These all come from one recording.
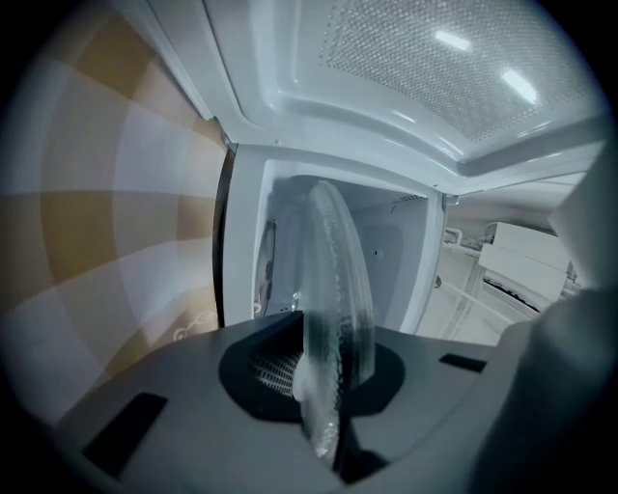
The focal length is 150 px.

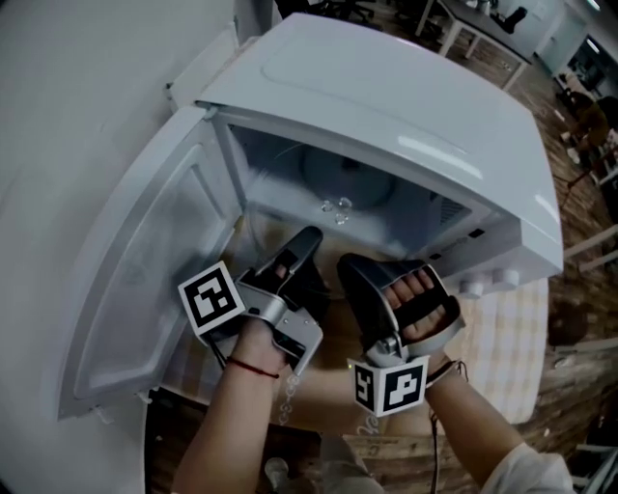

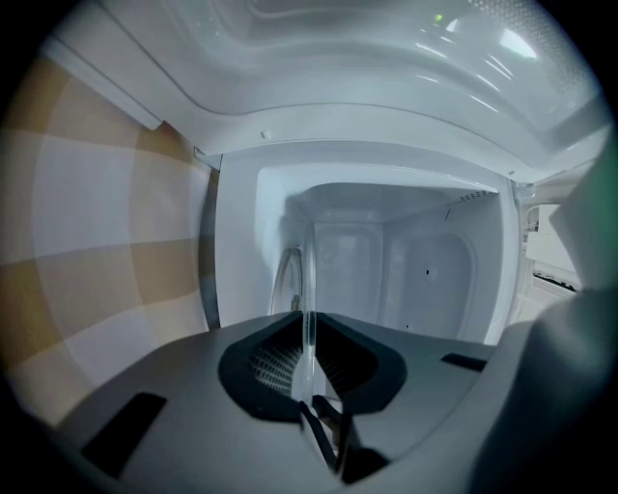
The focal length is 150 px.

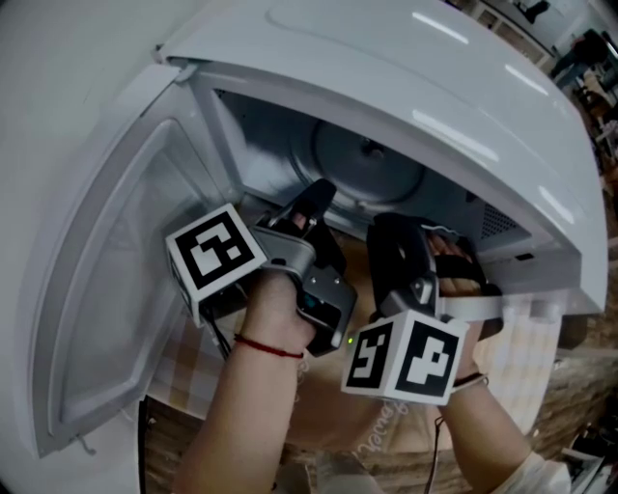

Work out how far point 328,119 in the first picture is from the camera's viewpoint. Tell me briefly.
Roughly 0.068 m.
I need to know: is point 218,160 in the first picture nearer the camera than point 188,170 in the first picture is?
No.
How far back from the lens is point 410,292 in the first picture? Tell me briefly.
0.146 m or so.
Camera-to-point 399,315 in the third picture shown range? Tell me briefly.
It's 0.239 m away.
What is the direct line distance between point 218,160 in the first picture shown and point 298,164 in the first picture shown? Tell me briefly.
It comes to 0.066 m.
